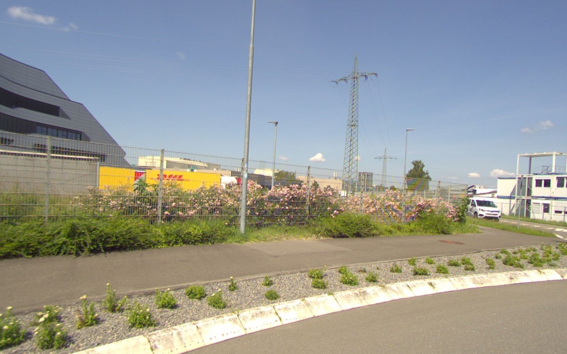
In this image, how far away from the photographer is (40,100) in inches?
2902

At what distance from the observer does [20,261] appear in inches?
224

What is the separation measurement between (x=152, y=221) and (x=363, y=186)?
726 cm

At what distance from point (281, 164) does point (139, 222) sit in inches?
171

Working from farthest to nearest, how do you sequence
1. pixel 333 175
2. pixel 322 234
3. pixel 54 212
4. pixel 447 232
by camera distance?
1. pixel 447 232
2. pixel 333 175
3. pixel 322 234
4. pixel 54 212

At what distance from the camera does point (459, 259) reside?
8.76 meters

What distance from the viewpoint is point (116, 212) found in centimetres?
778

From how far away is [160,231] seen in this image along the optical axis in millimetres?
7936

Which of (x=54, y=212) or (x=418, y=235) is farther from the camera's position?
(x=418, y=235)

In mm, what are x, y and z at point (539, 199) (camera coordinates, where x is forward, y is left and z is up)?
(46120, -30233, -2608)

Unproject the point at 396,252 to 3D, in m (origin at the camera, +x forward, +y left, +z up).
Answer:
(8.86, -2.60, -1.68)

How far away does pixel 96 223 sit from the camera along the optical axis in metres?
6.92

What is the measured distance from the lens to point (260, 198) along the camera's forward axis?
10653 mm

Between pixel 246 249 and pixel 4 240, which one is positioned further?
pixel 246 249

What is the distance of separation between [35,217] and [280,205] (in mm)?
5934

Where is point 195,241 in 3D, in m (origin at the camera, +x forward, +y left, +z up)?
(8.24, 1.92, -1.35)

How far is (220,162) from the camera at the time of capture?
30.6ft

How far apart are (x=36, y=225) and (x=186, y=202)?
11.3 ft

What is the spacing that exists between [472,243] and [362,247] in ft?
13.6

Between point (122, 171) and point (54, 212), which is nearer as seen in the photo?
point (54, 212)

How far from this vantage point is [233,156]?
9.62 metres

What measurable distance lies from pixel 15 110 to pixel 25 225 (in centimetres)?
7656

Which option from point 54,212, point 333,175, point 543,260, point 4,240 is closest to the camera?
point 4,240
